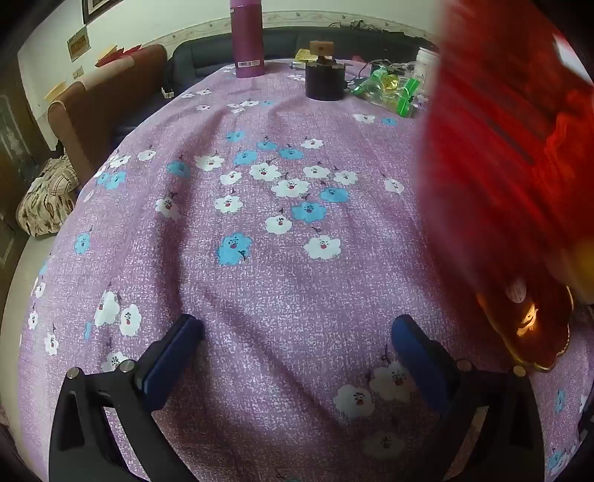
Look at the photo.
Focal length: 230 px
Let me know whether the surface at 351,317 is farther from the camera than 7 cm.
Yes
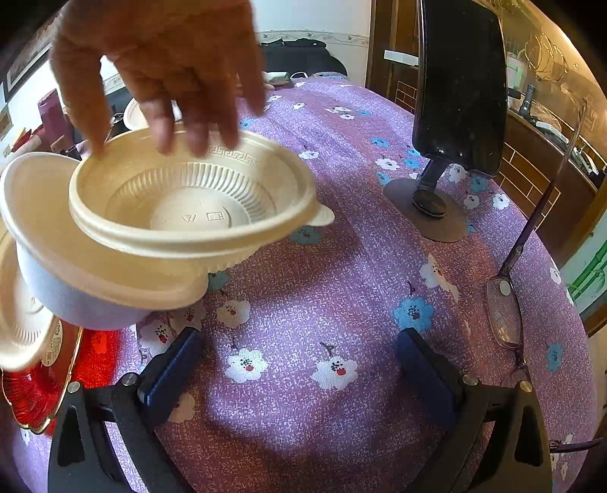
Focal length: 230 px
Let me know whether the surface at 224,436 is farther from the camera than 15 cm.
No
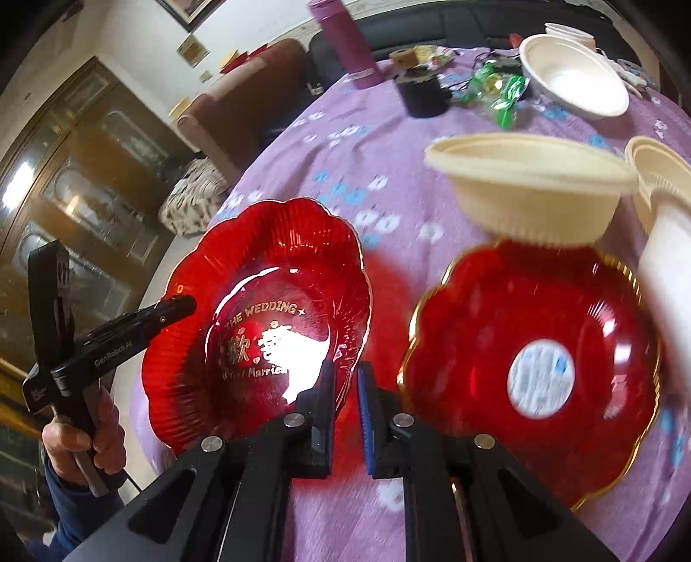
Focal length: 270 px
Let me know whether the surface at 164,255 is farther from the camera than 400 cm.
No
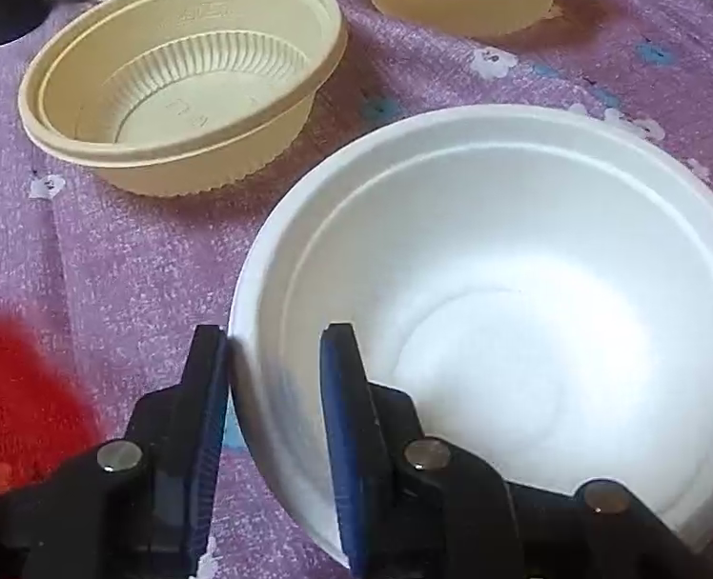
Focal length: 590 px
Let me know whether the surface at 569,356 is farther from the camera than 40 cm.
No
